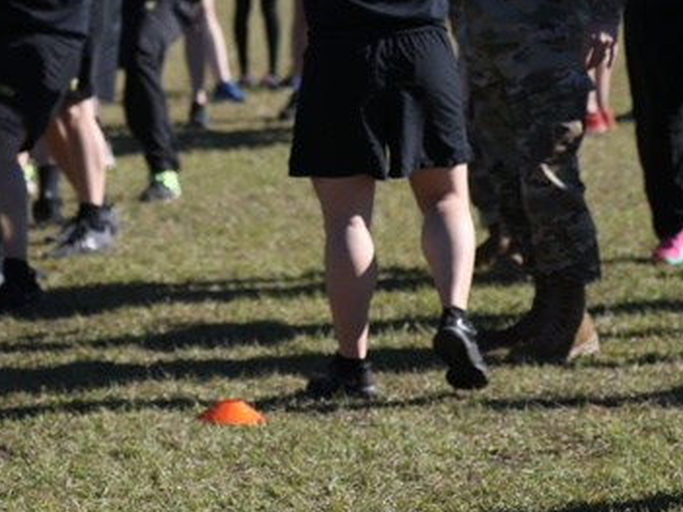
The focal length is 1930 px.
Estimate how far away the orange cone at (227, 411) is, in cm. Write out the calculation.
Edges: (197, 416), (265, 419)
True size ≈ 22.5 cm
Size in the image = √((265 − 197)² + (419 − 416)²) = 68 px
Depth = focal length × true size ÷ size in the image = 1930 × 22.5 ÷ 68 = 638.6 cm
